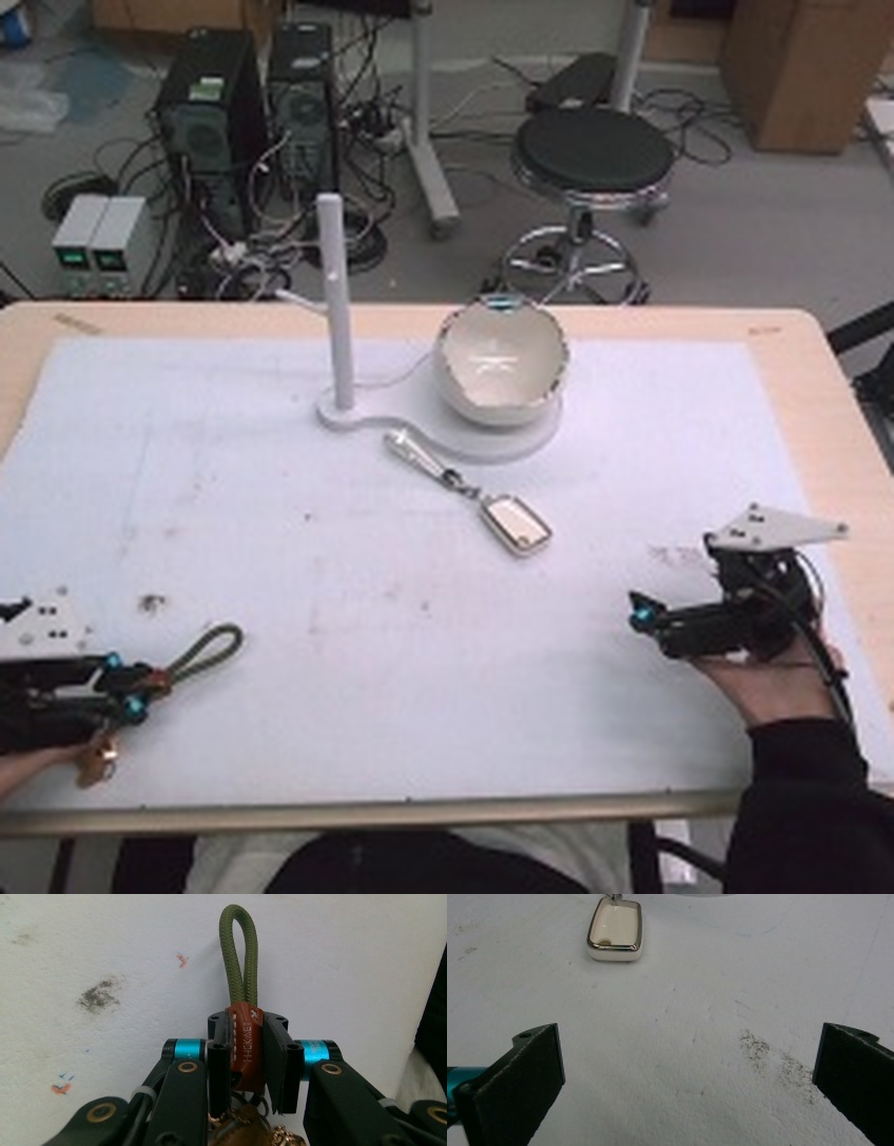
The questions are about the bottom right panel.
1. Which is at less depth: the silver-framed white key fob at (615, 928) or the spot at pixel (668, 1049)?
spot at pixel (668, 1049)
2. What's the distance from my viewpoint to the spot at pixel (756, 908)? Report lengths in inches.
9.5
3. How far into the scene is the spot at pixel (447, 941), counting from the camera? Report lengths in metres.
0.204
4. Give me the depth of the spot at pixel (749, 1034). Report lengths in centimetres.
16.6
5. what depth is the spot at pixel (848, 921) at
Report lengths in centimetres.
23.7
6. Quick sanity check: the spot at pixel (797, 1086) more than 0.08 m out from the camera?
yes
